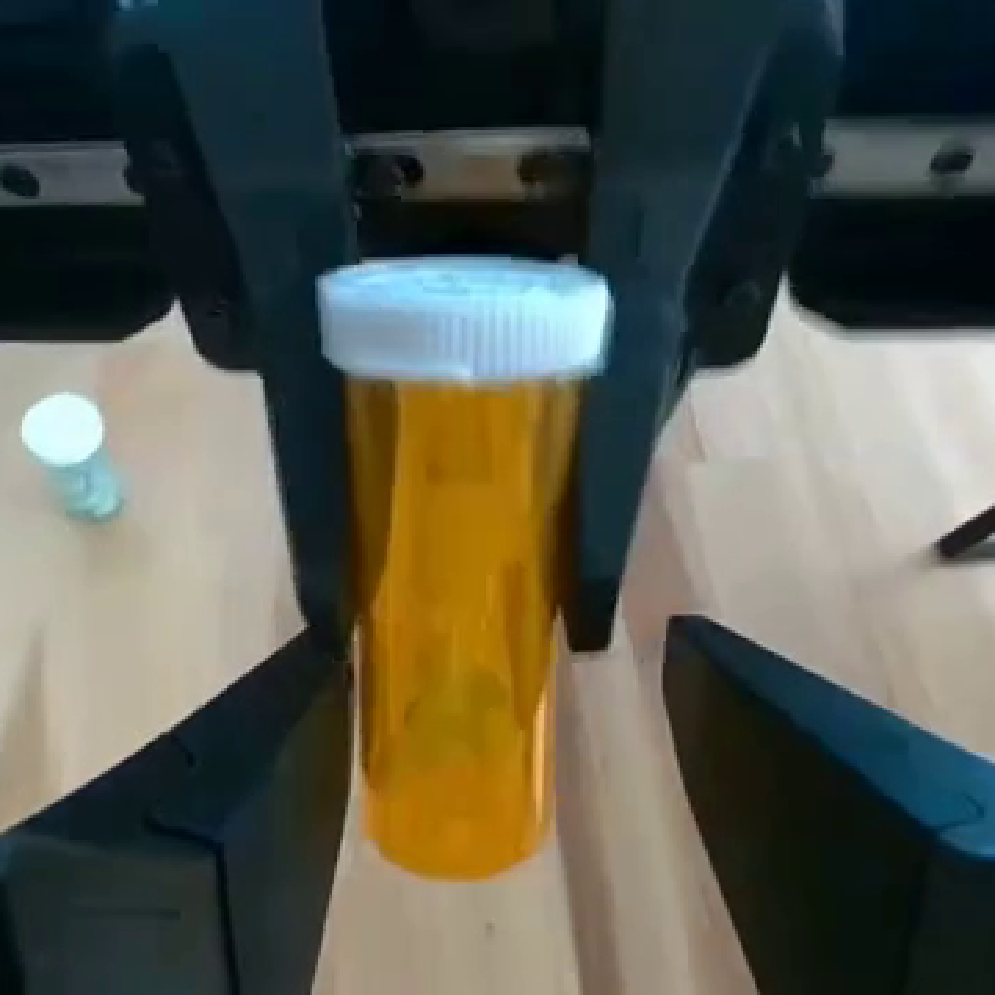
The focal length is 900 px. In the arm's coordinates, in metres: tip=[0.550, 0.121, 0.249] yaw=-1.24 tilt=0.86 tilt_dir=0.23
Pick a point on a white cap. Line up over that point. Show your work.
White cap: at (451, 319)
Going straight down, the gripper lands at: (529, 652)
Error right in the picture ~ -0.014 m
Error up in the picture ~ 0.018 m
Picture right, in the arm's axes = (cos(yaw), sin(yaw)) = (cos(-1.24), sin(-1.24)) = (0.325, -0.946)
Picture up, in the arm's axes = (-sin(yaw), cos(yaw)) = (0.946, 0.325)
Move = error right * picture right + error up * picture up = -0.014 * (0.325, -0.946) + 0.018 * (0.946, 0.325) = (0.012, 0.019) m
Target = tip + move = (0.550, 0.121) + (0.012, 0.019) = (0.562, 0.140) m
Distance to move = sqrt(0.012**2 + 0.019**2) = 0.022 m
Lined up to begin with (within 0.02 m)? 0.022 >= 0.02, so no
